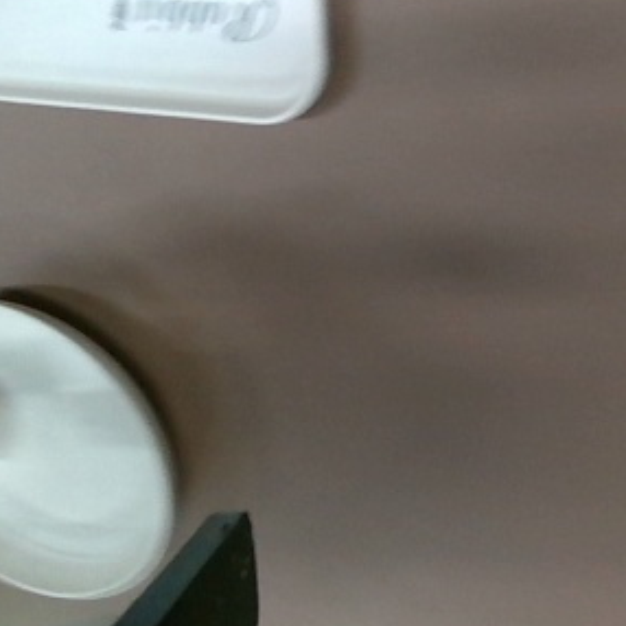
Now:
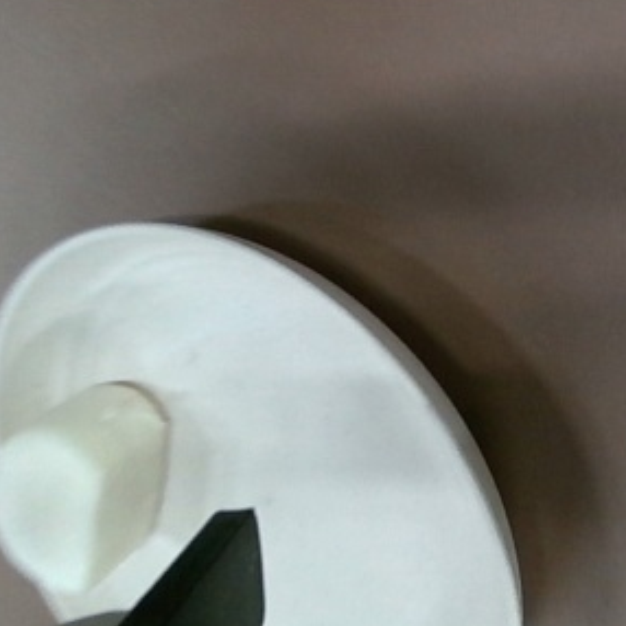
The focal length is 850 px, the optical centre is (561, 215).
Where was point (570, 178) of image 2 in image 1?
[196, 286]
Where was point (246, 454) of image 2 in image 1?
[37, 410]
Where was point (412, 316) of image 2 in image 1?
[126, 342]
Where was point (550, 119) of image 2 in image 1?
[186, 260]
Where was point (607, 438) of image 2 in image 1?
[220, 402]
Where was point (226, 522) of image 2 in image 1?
on the gripper
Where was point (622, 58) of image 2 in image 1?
[214, 238]
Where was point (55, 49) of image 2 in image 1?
out of view
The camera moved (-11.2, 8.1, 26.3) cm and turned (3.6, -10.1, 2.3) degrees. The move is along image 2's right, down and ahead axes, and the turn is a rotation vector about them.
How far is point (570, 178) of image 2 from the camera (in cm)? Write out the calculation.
Same point in image 1: (196, 286)
Lens distortion: small
Without the rotation = (196, 286) rotated by (-3.6, 10.1, -2.3) degrees = (365, 346)
Parallax in x = 365 - 570 = -205 px
Pixels from centre = 365 - 561 = -196 px
Depth = (focal length * move right - pixels from centre * move ahead) / parallax = (850 * (-11.2) - (-196) * 26.3) / (-205) = (-9520 - (-5154.8)) / (-205) = -4365.2 / (-205) = 21.3 cm
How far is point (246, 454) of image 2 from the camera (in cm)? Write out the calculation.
Same point in image 1: (37, 410)
Lens distortion: too large to triangulate
Depth by eye: about 25.6 cm
